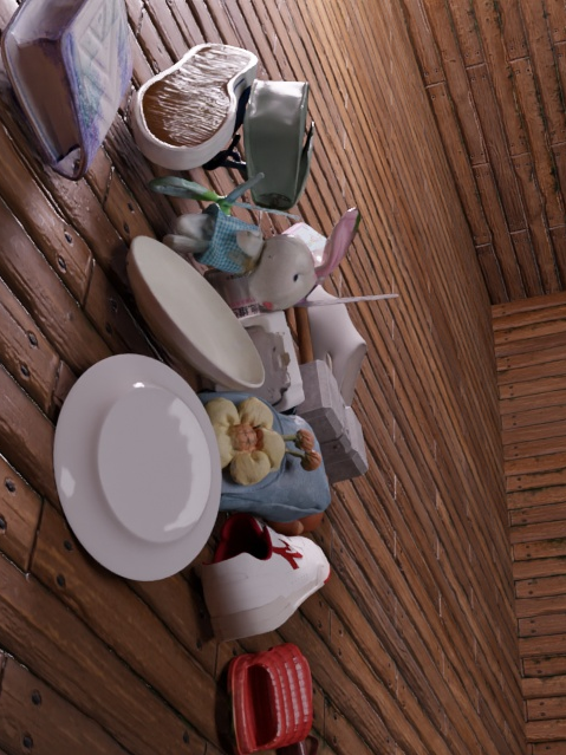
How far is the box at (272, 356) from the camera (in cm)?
113.0
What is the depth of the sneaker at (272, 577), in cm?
112.5
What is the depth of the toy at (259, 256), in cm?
112.5
